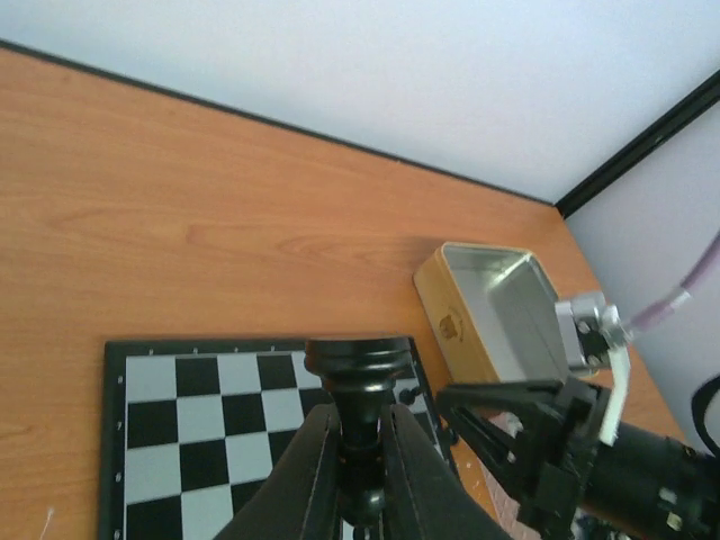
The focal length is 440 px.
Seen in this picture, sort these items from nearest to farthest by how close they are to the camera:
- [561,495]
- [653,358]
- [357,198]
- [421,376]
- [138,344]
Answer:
1. [561,495]
2. [138,344]
3. [421,376]
4. [357,198]
5. [653,358]

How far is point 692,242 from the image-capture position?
0.712 meters

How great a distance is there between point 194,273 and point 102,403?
0.137 meters

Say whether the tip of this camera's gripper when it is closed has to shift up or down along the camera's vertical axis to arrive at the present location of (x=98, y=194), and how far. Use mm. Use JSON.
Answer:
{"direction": "up", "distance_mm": 104}

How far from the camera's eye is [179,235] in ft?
1.345

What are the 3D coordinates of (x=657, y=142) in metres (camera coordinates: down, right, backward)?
(-0.226, 0.527, -0.762)

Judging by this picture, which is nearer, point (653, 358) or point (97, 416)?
point (97, 416)

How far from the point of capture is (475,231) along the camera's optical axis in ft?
2.187

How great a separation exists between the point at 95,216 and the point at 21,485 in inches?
8.44

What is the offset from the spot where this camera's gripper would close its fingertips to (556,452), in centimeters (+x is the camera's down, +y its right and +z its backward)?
(7.0, 11.4, -15.6)

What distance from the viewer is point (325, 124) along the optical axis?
637 mm

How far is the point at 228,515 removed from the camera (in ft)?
0.939

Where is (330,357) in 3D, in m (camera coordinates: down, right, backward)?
(0.016, -0.005, -0.083)

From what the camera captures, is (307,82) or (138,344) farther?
(307,82)

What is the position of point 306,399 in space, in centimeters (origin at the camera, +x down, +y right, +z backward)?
(10.5, -4.1, -36.0)

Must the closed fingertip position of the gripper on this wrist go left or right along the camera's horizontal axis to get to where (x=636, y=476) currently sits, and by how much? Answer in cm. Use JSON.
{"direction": "right", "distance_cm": 14.6}

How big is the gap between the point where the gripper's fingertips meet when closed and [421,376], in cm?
35.3

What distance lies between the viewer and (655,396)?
2.133 feet

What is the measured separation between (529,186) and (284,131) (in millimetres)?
506

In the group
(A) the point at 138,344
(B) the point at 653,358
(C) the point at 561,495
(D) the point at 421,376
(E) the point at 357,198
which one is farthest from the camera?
(B) the point at 653,358

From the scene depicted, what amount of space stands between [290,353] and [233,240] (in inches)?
5.31

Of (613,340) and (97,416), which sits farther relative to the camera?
(97,416)

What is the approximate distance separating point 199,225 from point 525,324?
1.408 feet

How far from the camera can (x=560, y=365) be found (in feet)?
1.845

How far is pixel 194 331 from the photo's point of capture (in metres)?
0.364

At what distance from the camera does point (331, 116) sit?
0.628 metres

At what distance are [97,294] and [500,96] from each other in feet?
1.938
